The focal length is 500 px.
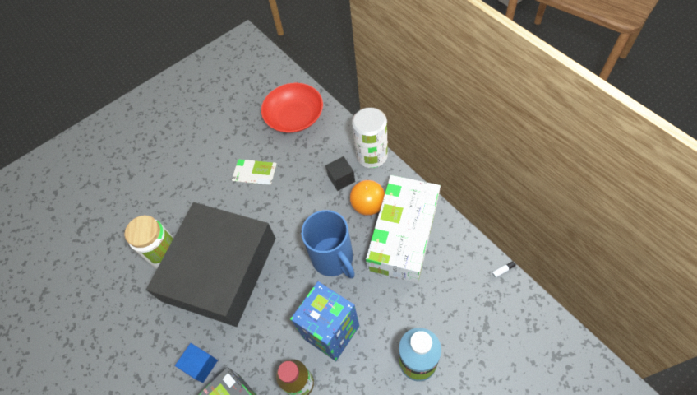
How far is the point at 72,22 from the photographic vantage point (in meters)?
2.486

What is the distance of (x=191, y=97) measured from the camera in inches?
46.67

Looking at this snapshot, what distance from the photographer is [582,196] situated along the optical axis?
119.7cm

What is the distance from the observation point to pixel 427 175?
6.009ft

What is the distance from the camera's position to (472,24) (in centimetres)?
113.9

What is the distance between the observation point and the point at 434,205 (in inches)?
36.55

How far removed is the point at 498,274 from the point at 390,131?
1.029 metres

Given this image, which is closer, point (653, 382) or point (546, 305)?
point (546, 305)

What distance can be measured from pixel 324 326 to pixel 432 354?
6.56 inches

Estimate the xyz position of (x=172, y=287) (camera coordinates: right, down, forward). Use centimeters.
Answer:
(-30.7, 15.7, 88.0)

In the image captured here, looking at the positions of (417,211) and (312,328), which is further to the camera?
(417,211)

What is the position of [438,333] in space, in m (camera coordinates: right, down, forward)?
(0.155, 0.235, 0.872)

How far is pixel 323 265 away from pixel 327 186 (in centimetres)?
20.2

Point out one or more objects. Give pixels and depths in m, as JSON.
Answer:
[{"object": "block", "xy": [340, 173], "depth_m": 0.998}, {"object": "box", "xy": [213, 263], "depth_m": 0.896}, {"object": "card", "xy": [254, 171], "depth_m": 1.067}]

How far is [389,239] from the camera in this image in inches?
35.56

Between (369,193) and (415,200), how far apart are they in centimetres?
8.6

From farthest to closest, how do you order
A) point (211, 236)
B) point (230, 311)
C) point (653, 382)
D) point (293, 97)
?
point (653, 382)
point (293, 97)
point (211, 236)
point (230, 311)

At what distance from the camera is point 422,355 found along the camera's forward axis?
740 millimetres
